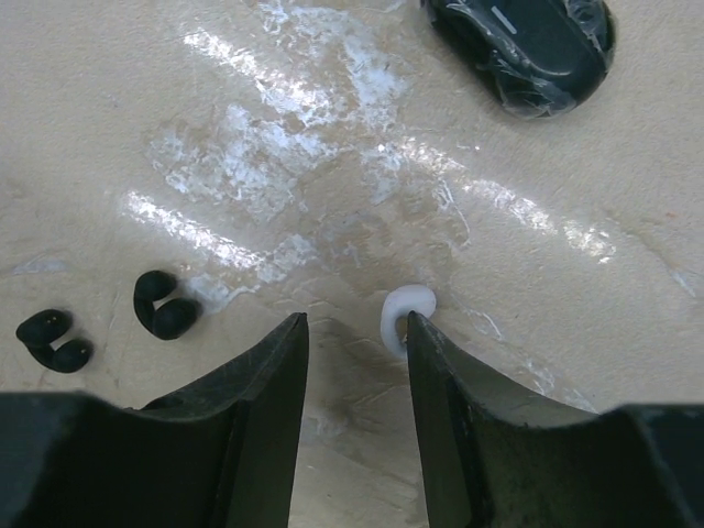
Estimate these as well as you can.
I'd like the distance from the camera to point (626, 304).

15.5 cm.

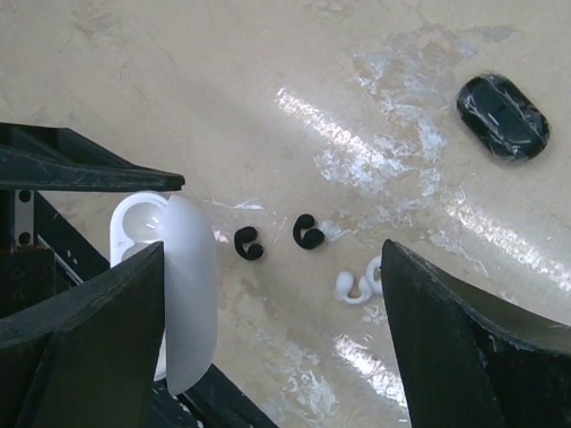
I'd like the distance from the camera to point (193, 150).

38.9 cm.

